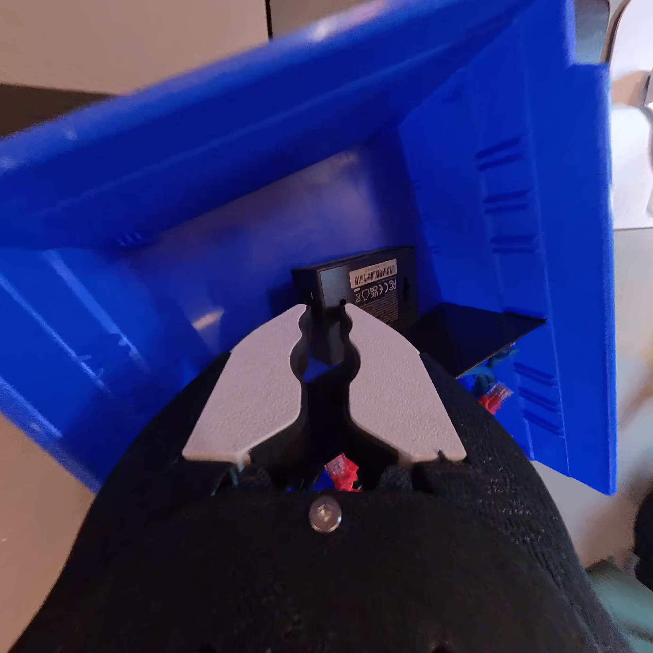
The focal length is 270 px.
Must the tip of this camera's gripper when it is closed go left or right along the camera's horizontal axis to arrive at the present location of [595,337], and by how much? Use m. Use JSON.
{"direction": "right", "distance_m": 0.140}

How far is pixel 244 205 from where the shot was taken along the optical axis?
6.38 inches

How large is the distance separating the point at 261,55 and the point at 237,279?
11.9 cm

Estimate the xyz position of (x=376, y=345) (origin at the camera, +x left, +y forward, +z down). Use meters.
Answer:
(-0.018, 0.099, 0.007)

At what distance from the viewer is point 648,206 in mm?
264

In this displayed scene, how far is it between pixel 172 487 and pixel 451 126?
19.2 centimetres

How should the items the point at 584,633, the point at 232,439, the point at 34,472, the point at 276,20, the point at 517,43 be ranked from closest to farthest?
the point at 584,633
the point at 232,439
the point at 517,43
the point at 276,20
the point at 34,472

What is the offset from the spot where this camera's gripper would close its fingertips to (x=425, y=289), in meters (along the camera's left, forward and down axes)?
(-0.078, 0.072, -0.020)

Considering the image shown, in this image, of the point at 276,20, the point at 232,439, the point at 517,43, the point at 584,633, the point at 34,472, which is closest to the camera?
the point at 584,633

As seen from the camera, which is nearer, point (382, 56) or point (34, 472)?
point (382, 56)

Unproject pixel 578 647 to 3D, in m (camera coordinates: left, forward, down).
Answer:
(-0.034, 0.037, 0.043)

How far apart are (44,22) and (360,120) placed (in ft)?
0.48

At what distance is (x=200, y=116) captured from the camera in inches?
2.81

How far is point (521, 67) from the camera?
0.11 meters

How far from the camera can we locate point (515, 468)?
61 mm

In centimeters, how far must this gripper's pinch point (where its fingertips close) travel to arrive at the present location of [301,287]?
2.2

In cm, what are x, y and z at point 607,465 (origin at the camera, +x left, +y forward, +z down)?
(-18.0, 17.5, 8.9)

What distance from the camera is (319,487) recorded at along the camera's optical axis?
0.16 m

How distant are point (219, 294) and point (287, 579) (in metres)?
0.15

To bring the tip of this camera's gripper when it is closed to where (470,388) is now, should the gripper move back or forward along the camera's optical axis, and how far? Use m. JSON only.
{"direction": "forward", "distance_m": 0.073}

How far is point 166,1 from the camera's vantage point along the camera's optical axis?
0.13 m

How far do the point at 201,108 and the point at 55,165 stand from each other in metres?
0.04

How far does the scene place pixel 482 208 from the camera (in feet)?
0.51

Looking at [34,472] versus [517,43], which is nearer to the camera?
[517,43]

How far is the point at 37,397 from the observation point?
0.07m

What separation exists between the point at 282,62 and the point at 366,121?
0.279 ft

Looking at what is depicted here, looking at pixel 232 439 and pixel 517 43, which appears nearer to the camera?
pixel 232 439
